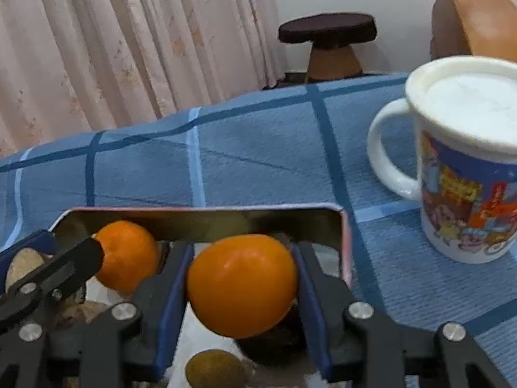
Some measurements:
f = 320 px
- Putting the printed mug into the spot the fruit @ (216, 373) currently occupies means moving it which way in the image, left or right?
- left
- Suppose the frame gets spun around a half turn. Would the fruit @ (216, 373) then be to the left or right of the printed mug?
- right
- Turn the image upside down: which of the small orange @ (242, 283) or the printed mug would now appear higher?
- the small orange
